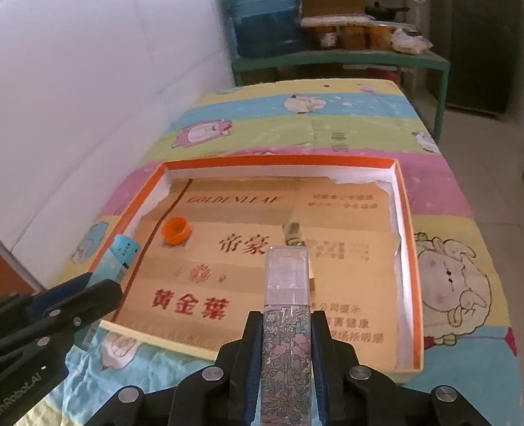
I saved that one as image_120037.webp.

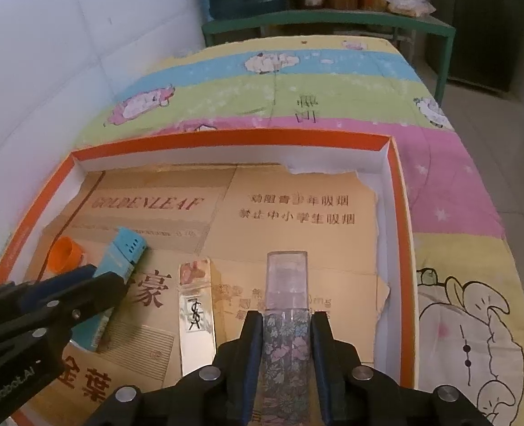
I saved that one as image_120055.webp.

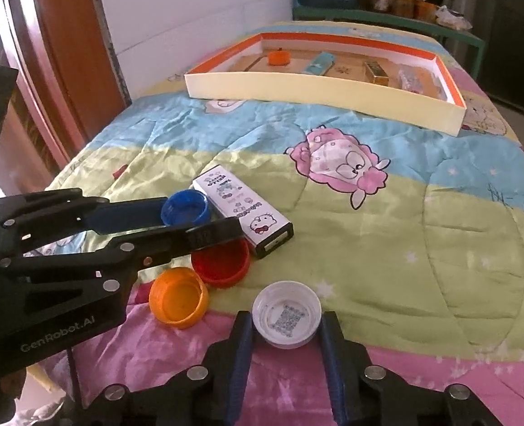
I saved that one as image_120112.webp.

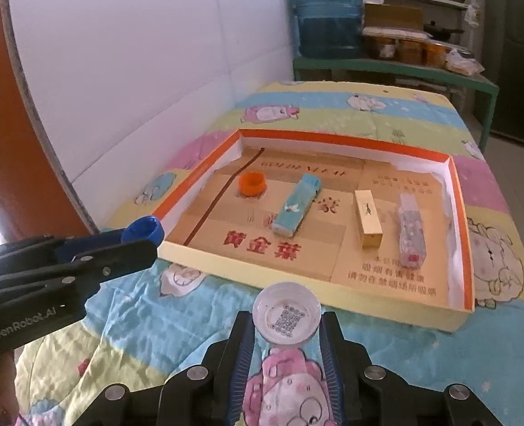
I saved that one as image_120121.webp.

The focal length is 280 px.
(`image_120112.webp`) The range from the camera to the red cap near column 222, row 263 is fourteen centimetres.
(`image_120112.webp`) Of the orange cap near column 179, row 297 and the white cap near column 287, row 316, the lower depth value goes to the white cap.
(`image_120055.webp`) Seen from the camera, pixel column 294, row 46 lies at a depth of forty-four centimetres.
